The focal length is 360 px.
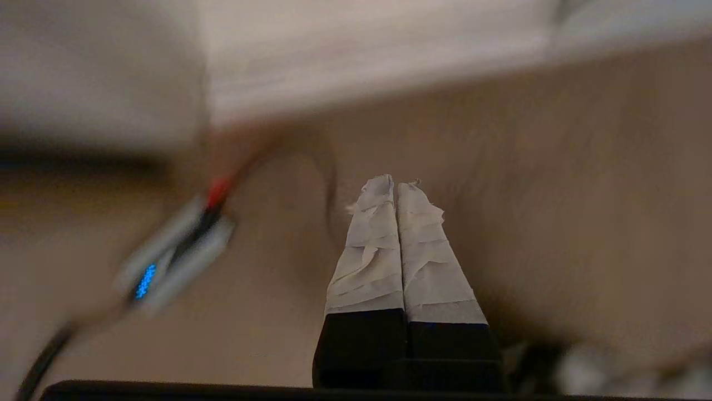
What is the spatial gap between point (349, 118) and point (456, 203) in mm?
323

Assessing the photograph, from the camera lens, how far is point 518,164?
891mm

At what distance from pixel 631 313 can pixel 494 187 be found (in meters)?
0.525

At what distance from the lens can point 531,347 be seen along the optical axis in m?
0.922

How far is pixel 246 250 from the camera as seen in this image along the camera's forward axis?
80.1 centimetres

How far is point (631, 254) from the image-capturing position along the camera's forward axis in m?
0.952

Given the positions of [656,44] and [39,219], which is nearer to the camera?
[39,219]

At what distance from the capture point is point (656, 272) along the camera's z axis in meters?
0.966

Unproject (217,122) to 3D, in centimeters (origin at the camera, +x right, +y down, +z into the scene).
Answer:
(-29.5, -17.5, 77.1)

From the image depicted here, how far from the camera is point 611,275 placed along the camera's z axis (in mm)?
946

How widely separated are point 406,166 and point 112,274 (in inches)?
26.87

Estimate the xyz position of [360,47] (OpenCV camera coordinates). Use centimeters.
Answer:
(0.8, -32.4, 74.5)

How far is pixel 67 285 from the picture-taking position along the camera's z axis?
0.749 meters

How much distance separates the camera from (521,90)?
34.76 inches

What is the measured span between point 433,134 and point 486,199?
8.14 inches

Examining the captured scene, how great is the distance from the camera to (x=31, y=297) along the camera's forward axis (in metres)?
0.741

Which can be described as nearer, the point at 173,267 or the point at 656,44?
the point at 173,267

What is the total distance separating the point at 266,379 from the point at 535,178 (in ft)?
2.632

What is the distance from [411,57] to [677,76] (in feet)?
2.481

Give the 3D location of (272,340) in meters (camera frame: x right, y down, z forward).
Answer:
(-0.191, 0.306, 0.821)

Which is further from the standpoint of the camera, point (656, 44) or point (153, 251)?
point (656, 44)
